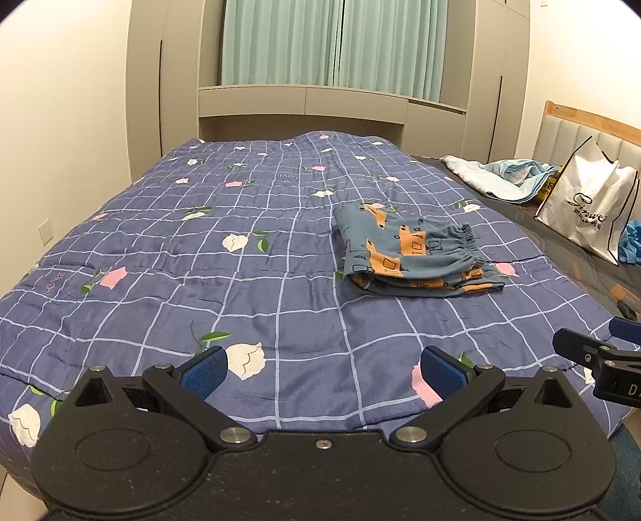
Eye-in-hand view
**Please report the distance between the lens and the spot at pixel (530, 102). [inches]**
64.4 in

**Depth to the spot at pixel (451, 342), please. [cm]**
28.3 cm

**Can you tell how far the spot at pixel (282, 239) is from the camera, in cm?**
46.8 cm

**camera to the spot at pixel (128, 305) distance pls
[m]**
0.300 m

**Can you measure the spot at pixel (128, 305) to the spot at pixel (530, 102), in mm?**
2661 mm

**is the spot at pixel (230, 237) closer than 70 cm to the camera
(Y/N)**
Y

